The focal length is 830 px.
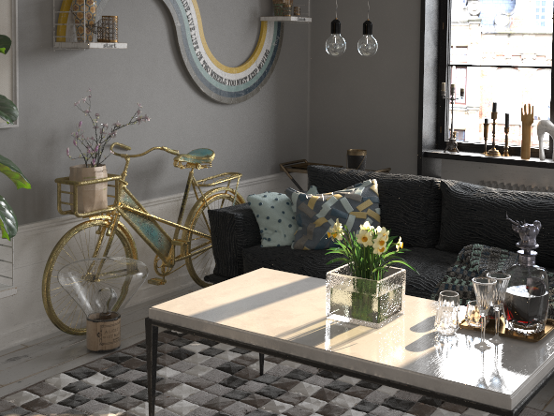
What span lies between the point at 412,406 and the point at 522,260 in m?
0.96

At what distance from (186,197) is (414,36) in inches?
77.6

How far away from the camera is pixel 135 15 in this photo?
185 inches

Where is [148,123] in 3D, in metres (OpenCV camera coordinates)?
(-0.75, -0.50, 4.90)

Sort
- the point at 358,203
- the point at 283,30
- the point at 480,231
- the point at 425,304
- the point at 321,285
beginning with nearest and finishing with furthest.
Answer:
the point at 425,304, the point at 321,285, the point at 480,231, the point at 358,203, the point at 283,30

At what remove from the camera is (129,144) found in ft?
15.8

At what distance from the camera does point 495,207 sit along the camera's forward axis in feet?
14.1

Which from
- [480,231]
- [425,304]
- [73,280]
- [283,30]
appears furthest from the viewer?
[283,30]

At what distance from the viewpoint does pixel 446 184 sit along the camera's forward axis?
4.51m

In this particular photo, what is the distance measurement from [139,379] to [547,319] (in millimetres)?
1815

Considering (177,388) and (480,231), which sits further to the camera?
(480,231)

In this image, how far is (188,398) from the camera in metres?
3.65

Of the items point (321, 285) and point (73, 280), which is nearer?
point (321, 285)

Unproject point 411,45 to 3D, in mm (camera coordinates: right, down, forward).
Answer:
(933, -1125, 5638)

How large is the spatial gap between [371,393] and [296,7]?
9.38ft

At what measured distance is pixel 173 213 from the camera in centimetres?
518

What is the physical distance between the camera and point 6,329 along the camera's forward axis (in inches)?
170

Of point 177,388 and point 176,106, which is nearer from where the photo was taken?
point 177,388

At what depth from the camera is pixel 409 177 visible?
15.4ft

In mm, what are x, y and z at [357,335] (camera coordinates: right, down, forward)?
(282, 437, 2927)

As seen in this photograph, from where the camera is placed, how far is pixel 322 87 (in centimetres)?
612

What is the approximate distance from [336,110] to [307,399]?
2903mm

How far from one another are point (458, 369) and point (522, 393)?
0.21 m
